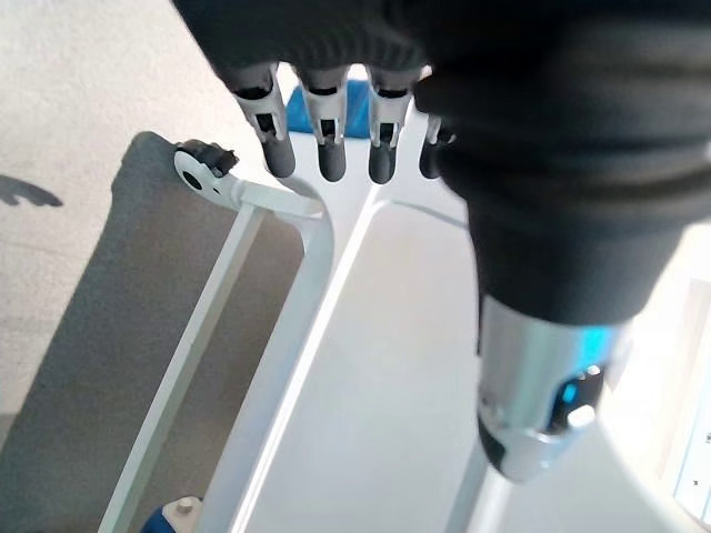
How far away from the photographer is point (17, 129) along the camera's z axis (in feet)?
1.443

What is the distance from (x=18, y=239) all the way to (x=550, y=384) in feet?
2.103

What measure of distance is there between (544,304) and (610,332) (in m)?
0.013

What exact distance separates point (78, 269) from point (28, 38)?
0.302 metres

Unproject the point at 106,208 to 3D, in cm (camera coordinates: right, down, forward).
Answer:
(-39.2, -12.7, 54.0)

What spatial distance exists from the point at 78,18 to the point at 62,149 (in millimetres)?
174

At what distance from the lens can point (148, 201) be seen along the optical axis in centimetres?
58.4

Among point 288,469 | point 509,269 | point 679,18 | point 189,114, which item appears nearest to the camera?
point 679,18

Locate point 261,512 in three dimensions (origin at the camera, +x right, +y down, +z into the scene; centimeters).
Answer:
(-5.7, 12.6, 20.2)

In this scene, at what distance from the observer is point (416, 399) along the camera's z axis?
0.189 metres

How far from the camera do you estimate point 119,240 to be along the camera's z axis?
0.564m

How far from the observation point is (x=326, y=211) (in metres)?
0.249

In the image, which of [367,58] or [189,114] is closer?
[367,58]

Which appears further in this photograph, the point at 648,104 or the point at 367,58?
the point at 367,58

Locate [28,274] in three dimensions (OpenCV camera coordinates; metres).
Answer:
(-0.461, -0.023, 0.486)

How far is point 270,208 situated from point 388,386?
40.3 cm

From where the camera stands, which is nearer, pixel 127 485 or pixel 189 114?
pixel 127 485

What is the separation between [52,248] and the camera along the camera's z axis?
501 mm

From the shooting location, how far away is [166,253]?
0.626 meters

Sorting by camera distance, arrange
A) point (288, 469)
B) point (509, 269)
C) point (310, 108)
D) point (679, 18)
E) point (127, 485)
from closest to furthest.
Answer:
1. point (679, 18)
2. point (509, 269)
3. point (310, 108)
4. point (288, 469)
5. point (127, 485)

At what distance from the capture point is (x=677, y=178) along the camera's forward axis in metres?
0.049

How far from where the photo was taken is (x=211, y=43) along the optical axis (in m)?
0.074

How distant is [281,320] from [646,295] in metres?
0.263
